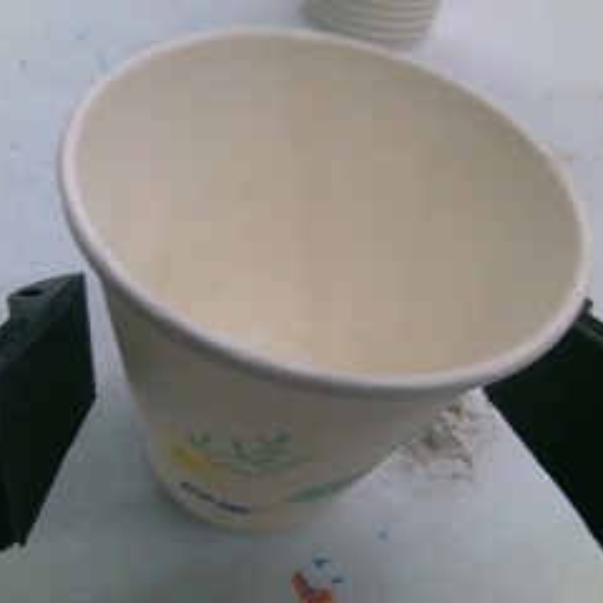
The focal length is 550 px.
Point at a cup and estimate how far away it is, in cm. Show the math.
Position in the image: (405, 26)
Endpoints: (317, 25), (430, 25)
Span in the image = 430 - 317 = 113 px
Real span ~ 5.9 cm
Depth = focal length * real span / span in the image = 550 * 5.9 / 113 = 28.7 cm
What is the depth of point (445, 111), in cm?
8.3
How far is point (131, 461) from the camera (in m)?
0.125
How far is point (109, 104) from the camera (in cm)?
7.2
